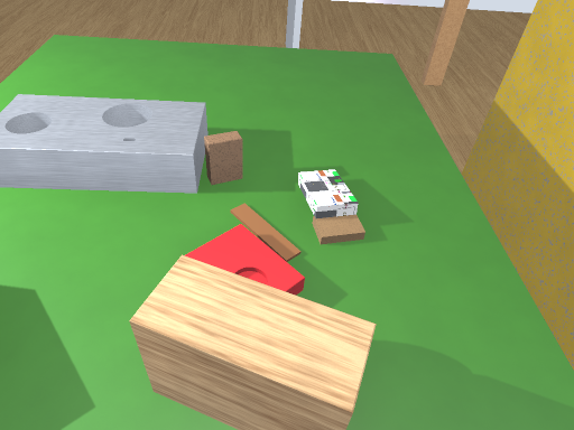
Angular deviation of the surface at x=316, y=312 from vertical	90 deg
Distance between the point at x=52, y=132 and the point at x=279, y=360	14.1 inches
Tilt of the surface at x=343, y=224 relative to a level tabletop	0 deg
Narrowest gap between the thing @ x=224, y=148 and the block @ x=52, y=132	0.3 inches
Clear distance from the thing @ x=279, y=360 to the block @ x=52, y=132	6.7 inches
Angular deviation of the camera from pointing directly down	48 deg
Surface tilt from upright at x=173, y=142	90 deg
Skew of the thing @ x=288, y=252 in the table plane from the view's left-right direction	48 deg
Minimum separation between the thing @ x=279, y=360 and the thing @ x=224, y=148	7.2 inches
